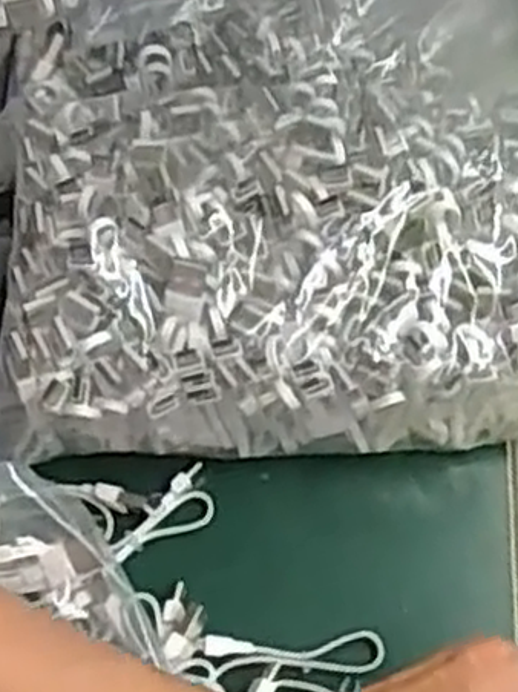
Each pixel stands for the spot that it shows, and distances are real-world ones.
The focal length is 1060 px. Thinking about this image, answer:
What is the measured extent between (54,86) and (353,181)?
0.441 feet

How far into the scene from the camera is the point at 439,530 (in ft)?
1.49

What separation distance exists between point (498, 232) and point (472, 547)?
0.15m

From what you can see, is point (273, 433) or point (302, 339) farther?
point (273, 433)

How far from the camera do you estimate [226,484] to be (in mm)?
432

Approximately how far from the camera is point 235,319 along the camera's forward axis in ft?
1.20

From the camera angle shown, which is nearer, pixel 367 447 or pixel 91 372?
pixel 91 372

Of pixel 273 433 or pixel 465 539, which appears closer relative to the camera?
pixel 273 433

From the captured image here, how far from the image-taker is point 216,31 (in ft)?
1.38

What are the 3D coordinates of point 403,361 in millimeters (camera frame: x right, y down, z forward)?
(50, 5, 368)

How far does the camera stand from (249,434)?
40.8 centimetres

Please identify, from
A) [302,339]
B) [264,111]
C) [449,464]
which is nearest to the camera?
[302,339]

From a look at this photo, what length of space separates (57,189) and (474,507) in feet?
0.71

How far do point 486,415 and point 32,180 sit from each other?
19.2 centimetres

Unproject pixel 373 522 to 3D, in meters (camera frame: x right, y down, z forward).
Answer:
(0.048, 0.073, 0.451)

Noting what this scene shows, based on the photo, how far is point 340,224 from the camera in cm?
37.4

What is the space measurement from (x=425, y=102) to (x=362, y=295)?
0.301ft

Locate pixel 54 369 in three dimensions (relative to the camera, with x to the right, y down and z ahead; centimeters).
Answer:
(-7.0, 0.8, 36.7)

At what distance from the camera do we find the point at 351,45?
0.42 meters

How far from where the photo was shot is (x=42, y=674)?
1.026 ft

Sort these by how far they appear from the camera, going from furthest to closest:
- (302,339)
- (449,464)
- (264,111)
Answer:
1. (449,464)
2. (264,111)
3. (302,339)

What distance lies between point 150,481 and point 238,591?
2.62 inches

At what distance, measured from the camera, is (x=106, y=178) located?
0.39 metres
